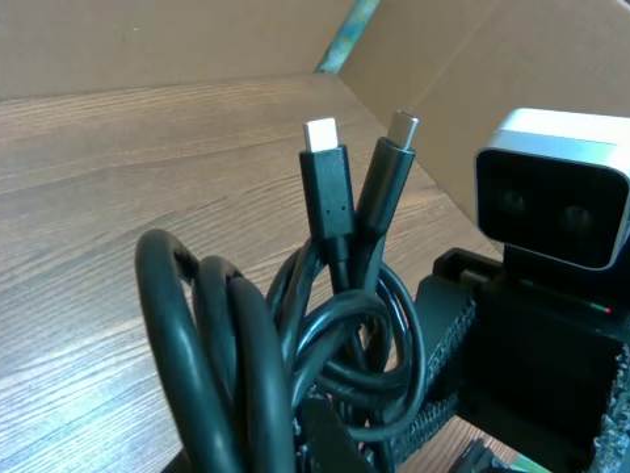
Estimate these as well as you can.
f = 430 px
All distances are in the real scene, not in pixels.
The distance from the point at (260,360) to the point at (521,292) is 4.9 inches.
In terms of distance to the camera, between the point at (357,268) and the point at (126,143) the larger belongs to the point at (126,143).
Measured from the camera, the point at (244,354) is 3.0 inches away.
The distance from the point at (357,268) to the point at (126,143) is 23.3 inches.
From where the picture was taken, the point at (521,292) is about 6.5 inches away.
